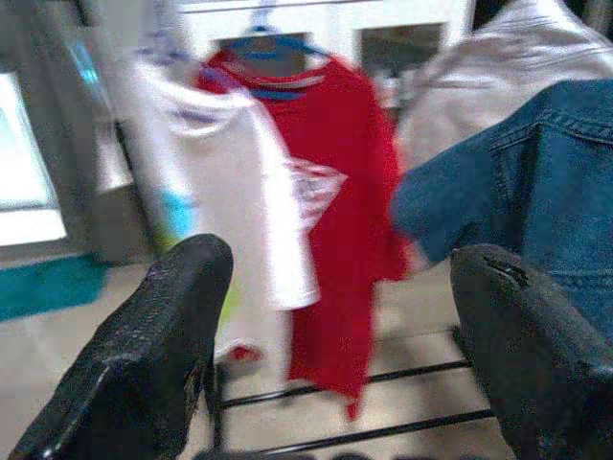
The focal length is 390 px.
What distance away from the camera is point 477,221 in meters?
0.406

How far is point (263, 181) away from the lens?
509mm

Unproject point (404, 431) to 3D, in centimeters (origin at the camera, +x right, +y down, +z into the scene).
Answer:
(21.9, 46.6, 89.4)

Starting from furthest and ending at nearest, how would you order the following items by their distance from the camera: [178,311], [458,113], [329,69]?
[458,113] → [329,69] → [178,311]

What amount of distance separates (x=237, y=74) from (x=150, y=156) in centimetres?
17.9

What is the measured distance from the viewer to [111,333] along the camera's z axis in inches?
2.48

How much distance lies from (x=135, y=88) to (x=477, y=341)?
587 mm

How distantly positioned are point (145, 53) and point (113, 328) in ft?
1.878

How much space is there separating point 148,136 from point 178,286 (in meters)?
0.552

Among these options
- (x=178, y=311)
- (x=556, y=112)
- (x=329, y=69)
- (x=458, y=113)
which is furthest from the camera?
(x=458, y=113)

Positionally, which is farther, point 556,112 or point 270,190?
point 270,190

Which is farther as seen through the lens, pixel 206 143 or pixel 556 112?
pixel 206 143

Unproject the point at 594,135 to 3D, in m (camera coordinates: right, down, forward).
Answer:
(0.218, -0.071, 0.297)

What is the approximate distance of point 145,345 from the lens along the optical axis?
2.40 inches

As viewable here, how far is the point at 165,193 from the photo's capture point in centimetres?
61.2

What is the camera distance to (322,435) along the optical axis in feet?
2.928

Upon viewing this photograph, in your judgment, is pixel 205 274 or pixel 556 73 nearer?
pixel 205 274

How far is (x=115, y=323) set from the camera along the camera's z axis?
0.065m

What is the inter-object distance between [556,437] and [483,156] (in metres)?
0.353

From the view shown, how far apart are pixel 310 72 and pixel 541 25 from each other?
31.7 centimetres

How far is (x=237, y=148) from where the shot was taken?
512mm

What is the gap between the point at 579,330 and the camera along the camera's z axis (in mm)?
63

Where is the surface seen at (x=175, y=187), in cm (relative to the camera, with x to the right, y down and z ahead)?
(-20.5, -6.4, 60.1)
